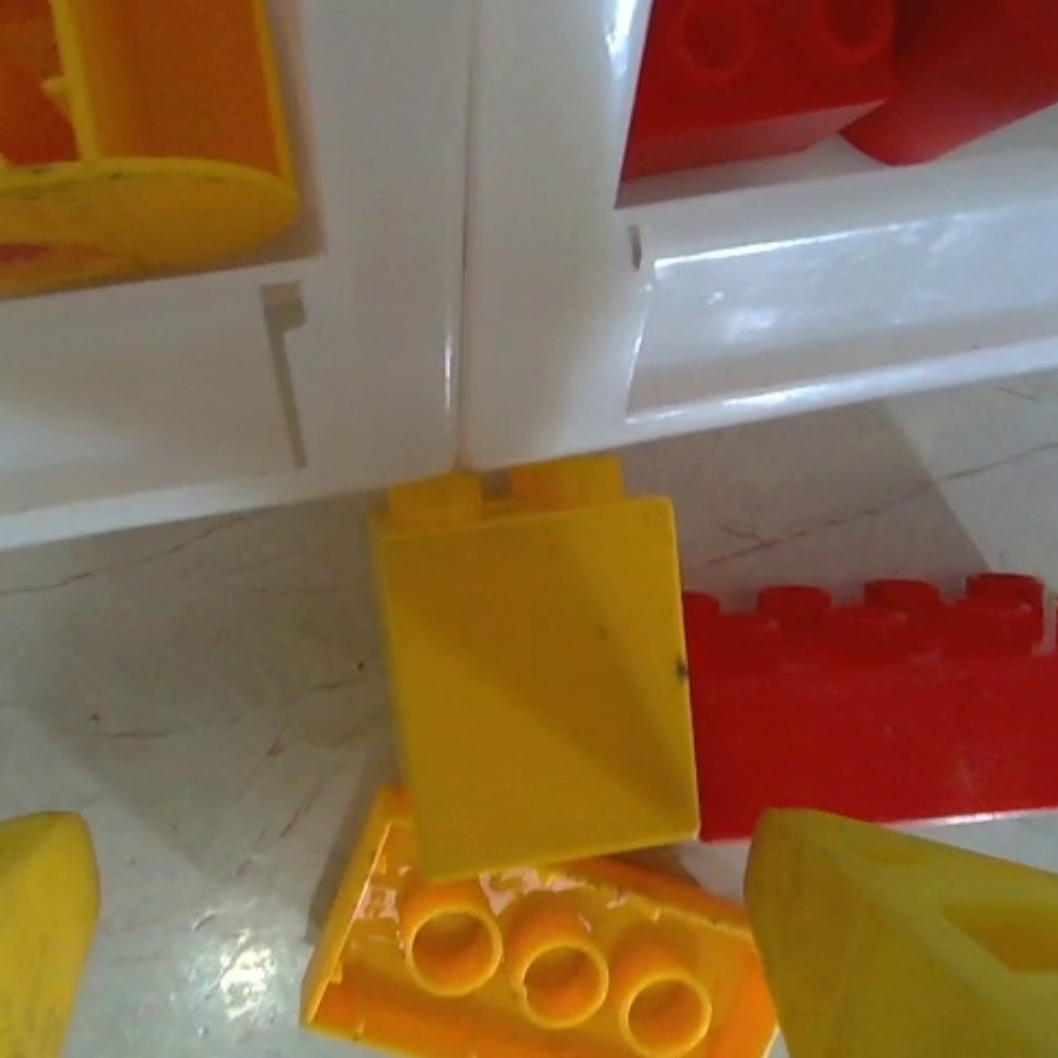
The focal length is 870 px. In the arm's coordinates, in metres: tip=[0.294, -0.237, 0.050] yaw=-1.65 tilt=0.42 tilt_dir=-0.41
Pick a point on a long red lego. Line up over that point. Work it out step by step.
Long red lego: pixel (909, 704)
Where the gripper would land: (419, 859)
Offset right in the picture ≈ 0.056 m
Offset up in the picture ≈ 0.014 m
Picture right, in the arm's axes = (cos(yaw), sin(yaw)) = (cos(-1.65), sin(-1.65)) = (-0.079, -0.997)
Picture up, in the arm's axes = (-sin(yaw), cos(yaw)) = (0.997, -0.079)
Move = offset right × picture right + offset up × picture up = 0.056 × (-0.079, -0.997) + 0.014 × (0.997, -0.079) = (0.010, -0.057) m
New position = tip + move = (0.294, -0.237) + (0.010, -0.057) = (0.304, -0.294) m
Distance to move = √(0.010² + (-0.057)²) = 0.058 m
Lined up already (within 0.02 m)? 0.058 ≥ 0.02, so no
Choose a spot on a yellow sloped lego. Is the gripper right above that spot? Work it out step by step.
Yellow sloped lego: pixel (536, 682)
Where the gripper would land: (419, 859)
Offset right in the picture ≈ 0.014 m
Offset up in the picture ≈ 0.019 m
Picture right, in the arm's axes = (cos(yaw), sin(yaw)) = (cos(-1.65), sin(-1.65)) = (-0.079, -0.997)
Picture up, in the arm's axes = (-sin(yaw), cos(yaw)) = (0.997, -0.079)
Move = offset right × picture right + offset up × picture up = 0.014 × (-0.079, -0.997) + 0.019 × (0.997, -0.079) = (0.018, -0.015) m
New position = tip + move = (0.294, -0.237) + (0.018, -0.015) = (0.312, -0.252) m
Distance to move = √(0.018² + (-0.015)²) = 0.023 m
Lined up (within 0.02 m)? 0.023 ≥ 0.02, so no
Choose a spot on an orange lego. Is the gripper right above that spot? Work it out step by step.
Orange lego: pixel (536, 966)
Where the gripper would land: (419, 859)
Offset right in the picture ≈ 0.019 m
Offset up in the picture ≈ -0.026 m
Picture right, in the arm's axes = (cos(yaw), sin(yaw)) = (cos(-1.65), sin(-1.65)) = (-0.079, -0.997)
Picture up, in the arm's axes = (-sin(yaw), cos(yaw)) = (0.997, -0.079)
Move = offset right × picture right + offset up × picture up = 0.019 × (-0.079, -0.997) + (-0.026) × (0.997, -0.079) = (-0.027, -0.017) m
New position = tip + move = (0.294, -0.237) + (-0.027, -0.017) = (0.267, -0.254) m
Distance to move = √((-0.027)² + (-0.017)²) = 0.032 m
Lined up (within 0.02 m)? 0.032 ≥ 0.02, so no
